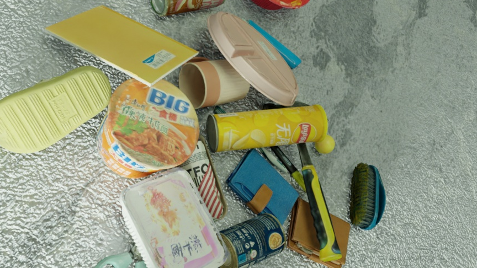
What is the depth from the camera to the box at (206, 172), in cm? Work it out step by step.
Opposite edges: (194, 149), (220, 219)
Real span parallel to the image plane ≈ 12.9 cm
Span in the image = √((220 - 194)² + (219 - 149)²) = 75 px
Focal length ≈ 510 px
Distance from the camera = focal length × real span / span in the image = 510 × 12.9 / 75 = 87.7 cm
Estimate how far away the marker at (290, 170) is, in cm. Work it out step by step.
Opposite edges: (271, 146), (305, 189)
Real span parallel to the image plane ≈ 10.8 cm
Span in the image = √((305 - 271)² + (189 - 146)²) = 55 px
Distance from the camera = focal length × real span / span in the image = 510 × 10.8 / 55 = 100.1 cm
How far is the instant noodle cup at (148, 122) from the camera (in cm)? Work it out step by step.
Opposite edges: (97, 134), (199, 134)
Real span parallel to the image plane ≈ 16.3 cm
Span in the image = 199 - 97 = 102 px
Distance from the camera = focal length × real span / span in the image = 510 × 16.3 / 102 = 81.5 cm
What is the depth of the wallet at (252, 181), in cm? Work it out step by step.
Opposite edges: (238, 163), (288, 214)
Real span parallel to the image plane ≈ 13.2 cm
Span in the image = √((288 - 238)² + (214 - 163)²) = 71 px
Distance from the camera = focal length × real span / span in the image = 510 × 13.2 / 71 = 94.8 cm
